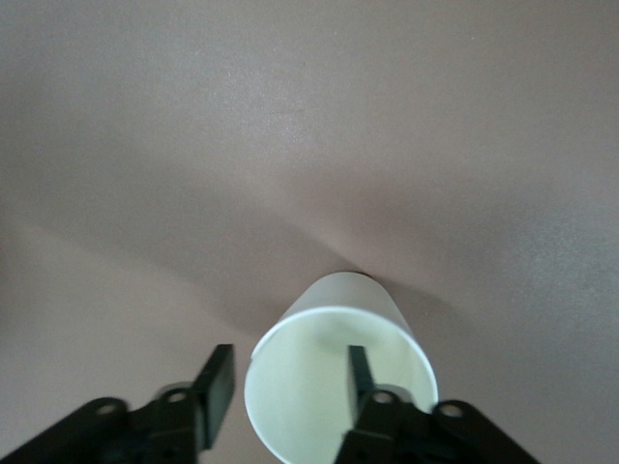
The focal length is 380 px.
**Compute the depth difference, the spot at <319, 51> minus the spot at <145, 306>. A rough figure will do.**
Something like -4 centimeters.

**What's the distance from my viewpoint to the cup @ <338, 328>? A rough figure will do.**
It's about 23 centimeters away.

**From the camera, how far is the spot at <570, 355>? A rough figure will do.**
Roughly 22 centimeters.

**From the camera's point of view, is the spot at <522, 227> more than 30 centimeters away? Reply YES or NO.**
NO

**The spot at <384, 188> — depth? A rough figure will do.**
Its depth is about 21 centimeters.

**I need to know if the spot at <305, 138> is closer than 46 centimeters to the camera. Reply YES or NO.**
YES

